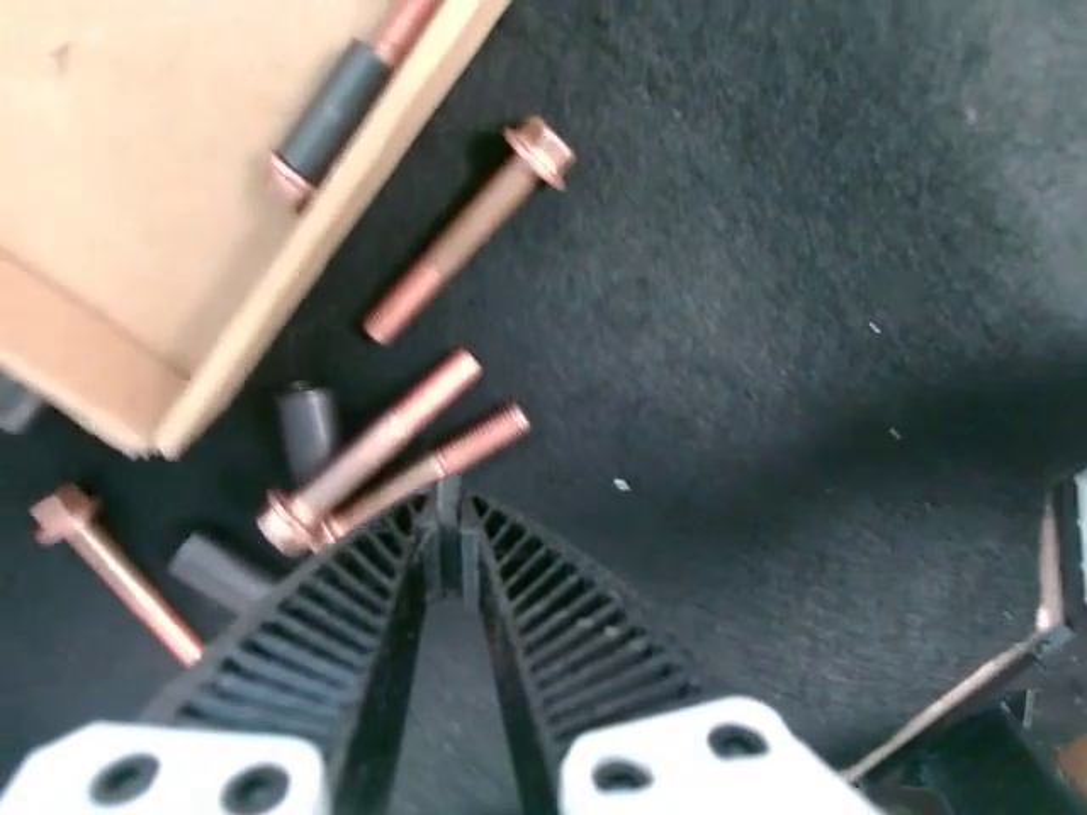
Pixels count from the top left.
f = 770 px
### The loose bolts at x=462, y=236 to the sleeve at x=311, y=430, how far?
70 mm

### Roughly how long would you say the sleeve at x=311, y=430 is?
26 mm

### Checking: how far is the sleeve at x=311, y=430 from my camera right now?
218 mm

